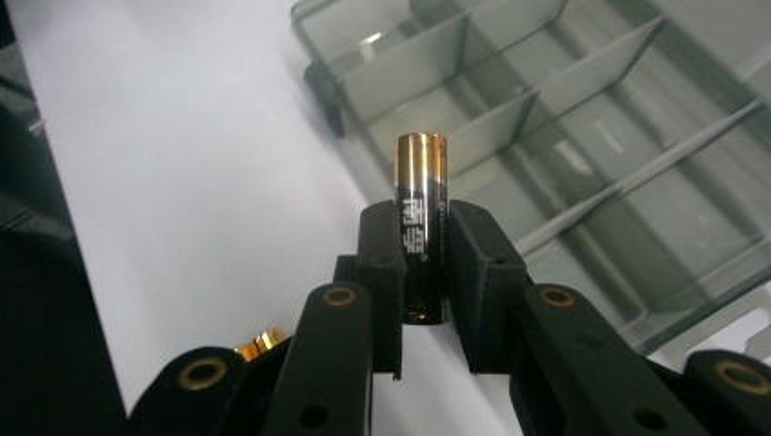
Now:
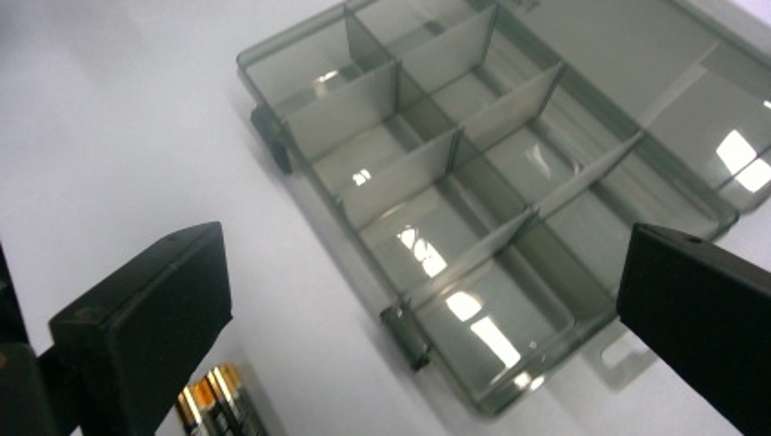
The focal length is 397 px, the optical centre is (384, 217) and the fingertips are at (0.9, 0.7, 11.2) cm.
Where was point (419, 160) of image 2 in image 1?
[483, 127]
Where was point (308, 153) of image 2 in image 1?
[363, 115]
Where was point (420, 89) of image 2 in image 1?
[490, 47]
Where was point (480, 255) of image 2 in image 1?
[549, 234]
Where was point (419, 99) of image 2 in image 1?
[486, 57]
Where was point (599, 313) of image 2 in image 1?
[681, 306]
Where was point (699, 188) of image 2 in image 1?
out of view
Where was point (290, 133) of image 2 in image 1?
[345, 93]
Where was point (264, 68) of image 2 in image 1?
[320, 21]
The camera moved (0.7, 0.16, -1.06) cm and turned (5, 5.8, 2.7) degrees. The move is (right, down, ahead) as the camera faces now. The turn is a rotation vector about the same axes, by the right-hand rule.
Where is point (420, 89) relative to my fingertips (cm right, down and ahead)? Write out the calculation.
Match in image 1: (490, 47)
Lens distortion: small
Without the rotation = (490, 47) rotated by (-5, -5.8, -2.7) degrees = (438, 86)
Disparity in x = 438 - 420 = 18 px
Pixels from centre = 438 - 384 = 54 px
Depth = (focal length * move right - pixels from centre * move ahead) / disparity = (397 * 0.7 - 54 * (-1.06)) / 18 = (277.9 - (-57.24)) / 18 = 335.14 / 18 = 18.6 cm
Right of the camera = (x - centre x) * depth / focal length = (420 - 384) * 18.6 / 397 = 1.7 cm
Down from the camera = (y - centre y) * depth / focal length = (89 - 217) * 18.6 / 397 = -6.0 cm
From the fingertips = (right, down, depth) - fingertips = (1.7, -6.0, 18.6) - (0.9, 0.7, 11.2) = (0.8, -6.7, 7.4) cm
Is that point where the fingertips would close? no
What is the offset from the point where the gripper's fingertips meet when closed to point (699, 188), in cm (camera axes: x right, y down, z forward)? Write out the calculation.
Match in image 1: out of view, so can't triangulate
Estimated depth ~ 16.3 cm
Right of the camera ~ 13.1 cm
Down from the camera ~ -1.2 cm
From the fingertips = (right, down, depth) - fingertips = (13.1, -1.2, 16.3) - (0.9, 0.7, 11.2) = (12.2, -1.9, 5.1) cm
Is that point where the fingertips would close? no
